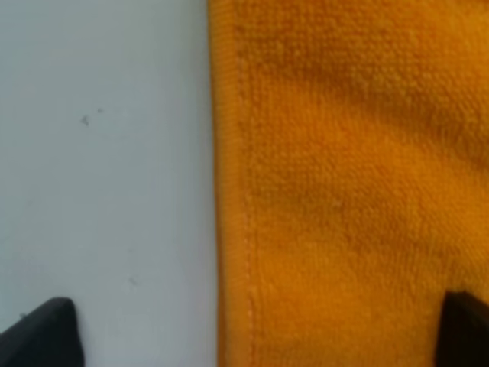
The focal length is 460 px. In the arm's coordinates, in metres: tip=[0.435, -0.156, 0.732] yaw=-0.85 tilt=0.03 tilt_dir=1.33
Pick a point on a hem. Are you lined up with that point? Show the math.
Hem: pixel (230, 230)
Going straight down, the gripper lands at: (255, 300)
Error right in the picture ≈ -0.007 m
Error up in the picture ≈ 0.024 m
Picture right, in the arm's axes = (cos(yaw), sin(yaw)) = (cos(-0.85), sin(-0.85)) = (0.660, -0.751)
Picture up, in the arm's axes = (-sin(yaw), cos(yaw)) = (0.751, 0.660)
Move = error right · picture right + error up · picture up = -0.007 · (0.660, -0.751) + 0.024 · (0.751, 0.660) = (0.013, 0.021) m
Target = tip + move = (0.435, -0.156) + (0.013, 0.021) = (0.448, -0.135) m
Distance to move = √(0.013² + 0.021²) = 0.025 m
Lined up (within 0.02 m)? 0.025 ≥ 0.02, so no
